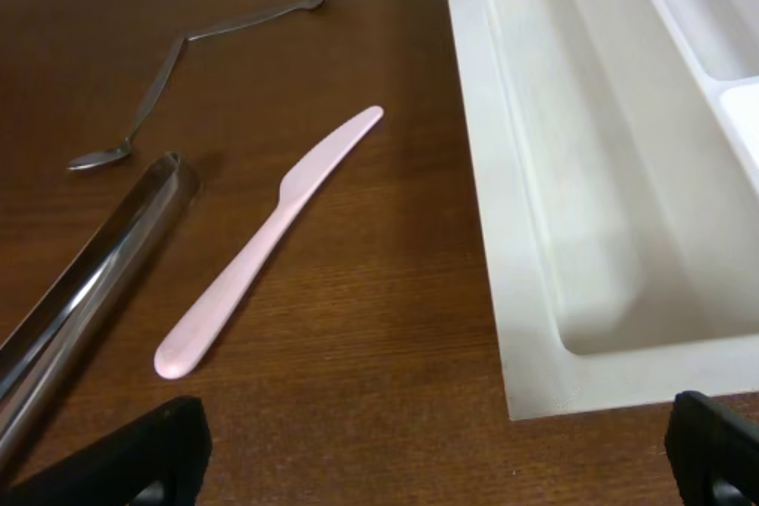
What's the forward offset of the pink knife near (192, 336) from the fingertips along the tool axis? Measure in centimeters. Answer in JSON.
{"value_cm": 10.8}
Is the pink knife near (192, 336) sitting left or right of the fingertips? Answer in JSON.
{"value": "left"}
